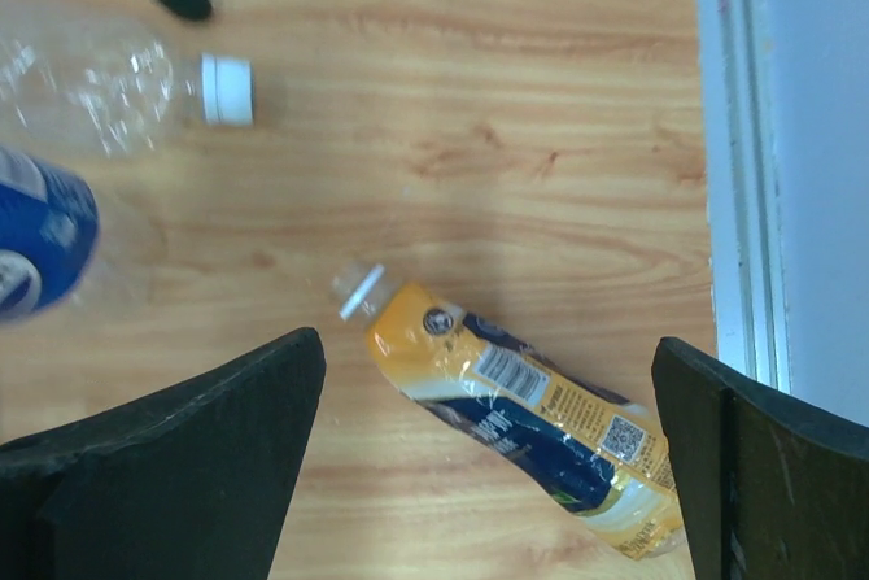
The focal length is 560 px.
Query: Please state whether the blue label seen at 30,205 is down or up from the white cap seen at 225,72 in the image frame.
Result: Down
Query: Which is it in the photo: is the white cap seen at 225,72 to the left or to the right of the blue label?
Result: Right
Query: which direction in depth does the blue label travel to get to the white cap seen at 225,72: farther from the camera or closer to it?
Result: Farther
